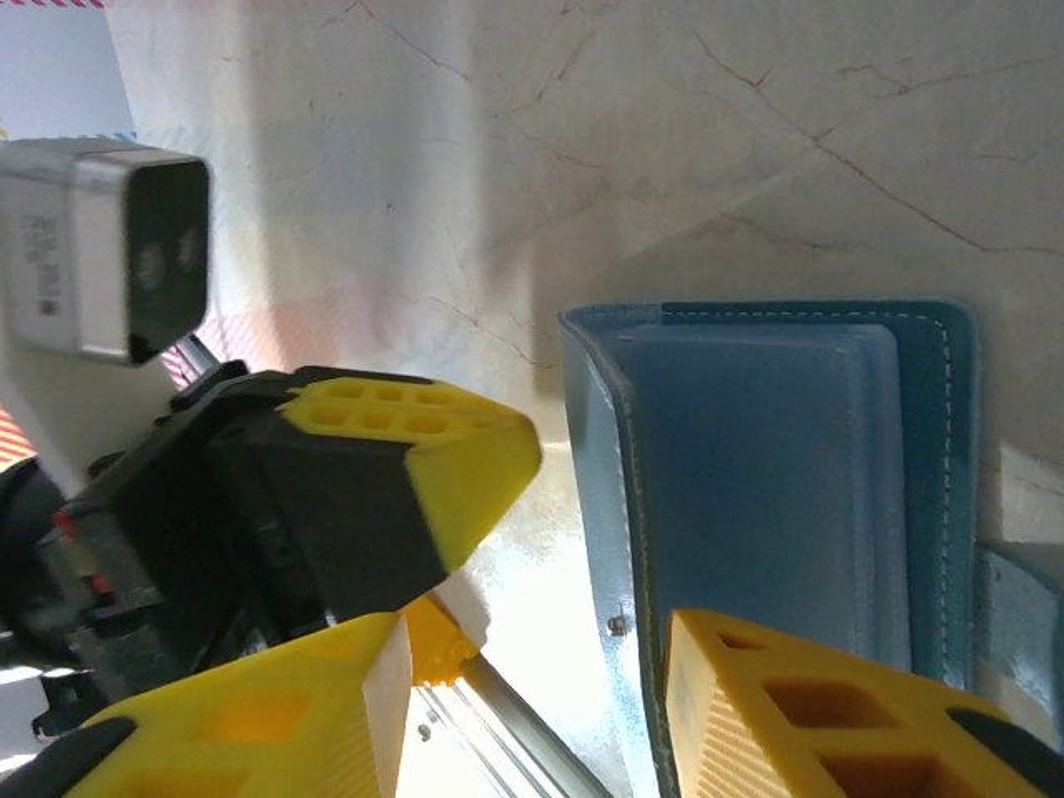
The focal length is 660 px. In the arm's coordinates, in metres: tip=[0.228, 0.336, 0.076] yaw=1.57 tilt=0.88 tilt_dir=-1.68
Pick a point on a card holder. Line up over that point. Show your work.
Card holder: pixel (750, 451)
Spot straight below the gripper: (729, 528)
Offset right in the image ≈ 0.001 m
Offset up in the image ≈ 0.016 m
Image right, in the arm's axes = (cos(yaw), sin(yaw)) = (cos(1.57), sin(1.57)) = (0.001, 1.000)
Image up, in the arm's axes = (-sin(yaw), cos(yaw)) = (-1.000, 0.001)
Move = offset right × image right + offset up × image up = 0.001 × (0.001, 1.000) + 0.016 × (-1.000, 0.001) = (-0.016, 0.001) m
Goal = tip + move = (0.228, 0.336) + (-0.016, 0.001) = (0.212, 0.337) m
Distance to move = √((-0.016)² + 0.001²) = 0.016 m
Lined up already (within 0.02 m)? 0.016 < 0.02, so yes
